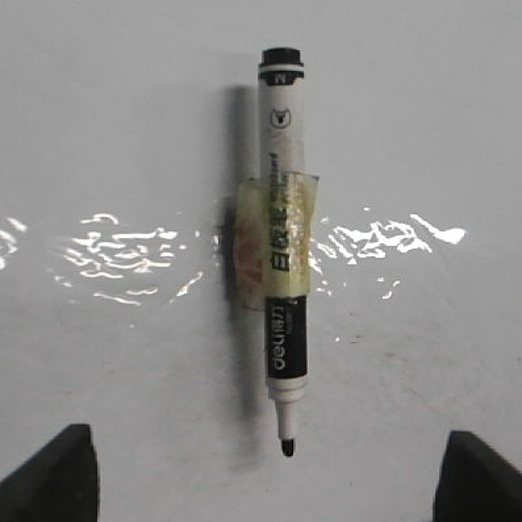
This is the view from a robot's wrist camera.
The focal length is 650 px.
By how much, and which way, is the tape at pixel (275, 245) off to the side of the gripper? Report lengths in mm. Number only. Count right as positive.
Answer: 3
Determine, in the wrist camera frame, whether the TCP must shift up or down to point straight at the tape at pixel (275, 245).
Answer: up
